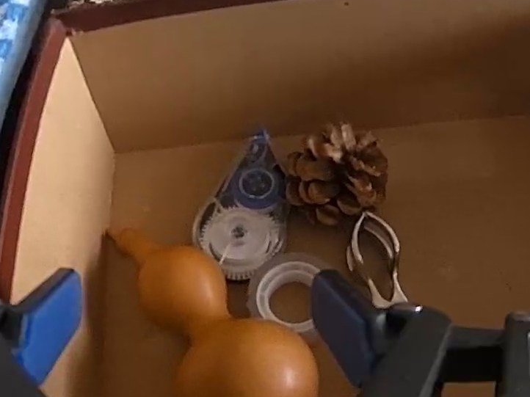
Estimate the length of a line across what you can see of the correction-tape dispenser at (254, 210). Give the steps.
Physical size ≈ 4.2 cm
Edges: (220, 186), (286, 232)
Apparent size = √((286 - 220)² + (232 - 186)²) = 80 px
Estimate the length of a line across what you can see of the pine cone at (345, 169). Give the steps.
Physical size ≈ 5.1 cm
Edges: (284, 193), (384, 154)
Apparent size = √((384 - 284)² + (193 - 154)²) = 107 px
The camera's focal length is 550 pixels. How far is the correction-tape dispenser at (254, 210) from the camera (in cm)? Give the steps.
Distance = focal length · physical size / apparent size = 550 · 4.2 / 80 = 28.9 cm
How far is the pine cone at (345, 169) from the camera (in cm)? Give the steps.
Distance = focal length · physical size / apparent size = 550 · 5.1 / 107 = 26.2 cm
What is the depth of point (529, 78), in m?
0.262
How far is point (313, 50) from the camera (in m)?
0.248
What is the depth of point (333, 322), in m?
0.120
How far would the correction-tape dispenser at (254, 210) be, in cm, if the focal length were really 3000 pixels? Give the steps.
Distance = focal length · physical size / apparent size = 3000 · 4.2 / 80 = 157.5 cm
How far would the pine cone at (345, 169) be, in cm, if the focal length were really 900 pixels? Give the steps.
Distance = focal length · physical size / apparent size = 900 · 5.1 / 107 = 42.9 cm
